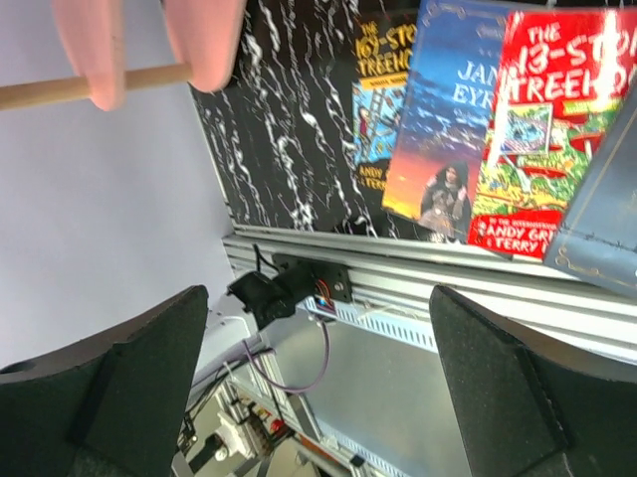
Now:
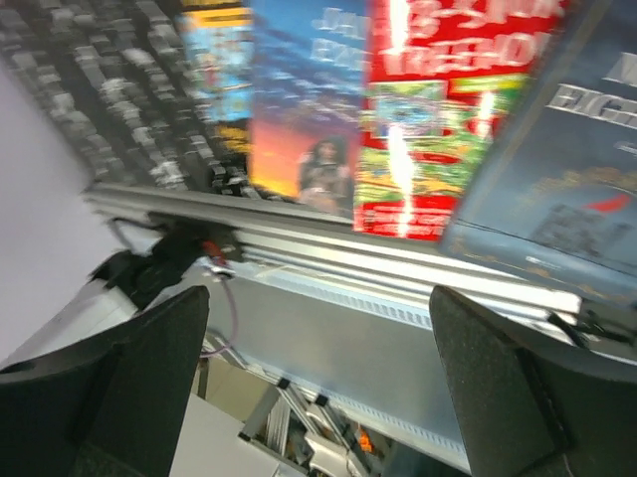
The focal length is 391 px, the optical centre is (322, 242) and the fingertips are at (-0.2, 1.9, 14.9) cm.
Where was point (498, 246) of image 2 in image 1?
[603, 258]
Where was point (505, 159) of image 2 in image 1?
[604, 167]
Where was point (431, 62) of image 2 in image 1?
[545, 90]
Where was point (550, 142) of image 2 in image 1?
out of view
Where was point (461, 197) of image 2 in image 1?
[565, 209]
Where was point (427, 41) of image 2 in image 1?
[542, 75]
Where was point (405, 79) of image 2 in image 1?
[523, 104]
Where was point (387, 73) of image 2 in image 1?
[509, 100]
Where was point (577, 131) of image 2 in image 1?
out of view
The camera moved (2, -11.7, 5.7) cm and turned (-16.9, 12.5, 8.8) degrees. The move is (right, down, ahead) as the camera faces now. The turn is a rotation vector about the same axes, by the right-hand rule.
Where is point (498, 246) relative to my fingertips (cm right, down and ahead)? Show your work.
In image 1: (603, 258)
Lens distortion: small
Without the rotation = (603, 258) rotated by (16.9, -12.5, -8.8) degrees = (489, 111)
Disparity in y = 111 - 246 = -135 px
Pixels from centre = 111 - 242 = -131 px
Depth = (focal length × move down - pixels from centre × move ahead) / disparity = (391 × (-11.7) - (-131) × 5.7) / (-135) = (-4574.7 - (-746.7)) / (-135) = -3828 / (-135) = 28.4 cm
Right of the camera = (x - centre x) × depth / focal length = (498 - 322) × 28.4 / 391 = 12.8 cm
Down from the camera = (y - centre y) × depth / focal length = (246 - 242) × 28.4 / 391 = 0.3 cm
Offset = (right, down, depth) - fingertips = (12.8, 0.3, 28.4) - (-0.2, 1.9, 14.9) = (13.0, -1.6, 13.5) cm
Between the fingers? no
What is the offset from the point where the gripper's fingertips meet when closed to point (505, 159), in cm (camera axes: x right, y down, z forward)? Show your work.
In image 1: (604, 167)
Lens distortion: small
Without the rotation = (604, 167) rotated by (16.9, -12.5, -8.8) degrees = (491, 17)
Disparity in y = 17 - 159 = -142 px
Pixels from centre = 17 - 242 = -225 px
Depth = (focal length × move down - pixels from centre × move ahead) / disparity = (391 × (-11.7) - (-225) × 5.7) / (-142) = (-4574.7 - (-1282.5)) / (-142) = -3292.2 / (-142) = 23.2 cm
Right of the camera = (x - centre x) × depth / focal length = (505 - 322) × 23.2 / 391 = 10.9 cm
Down from the camera = (y - centre y) × depth / focal length = (159 - 242) × 23.2 / 391 = -4.9 cm
Offset = (right, down, depth) - fingertips = (10.9, -4.9, 23.2) - (-0.2, 1.9, 14.9) = (11.1, -6.8, 8.3) cm
Between the fingers? no
